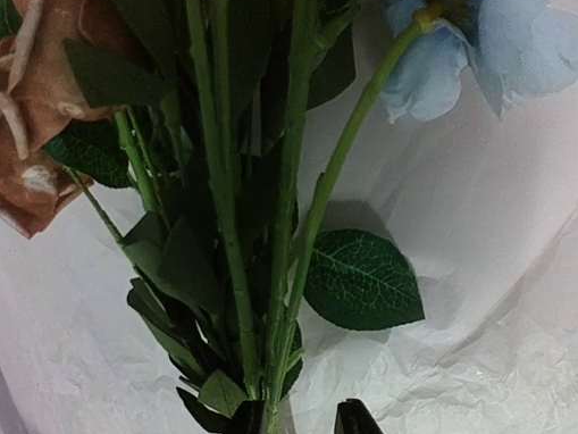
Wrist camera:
Which is nearer in depth, point (156,60) or point (534,184)? Point (156,60).
Which is nearer in depth, the thin green stems at (285,231) or point (426,193)? The thin green stems at (285,231).
Which is nearer in depth, point (233,343) or point (25,410)? Point (233,343).
Let me know the depth of point (334,84). 11.1 centimetres.
Tell me if point (562,151) is beyond 20 centimetres from the camera. Yes or no? No.
What distance separates point (562,151) from the thin green stems at (285,231)? 8.7 centimetres.
I'd like to know the distance between point (156,60) and point (426,193). 8.4 centimetres.
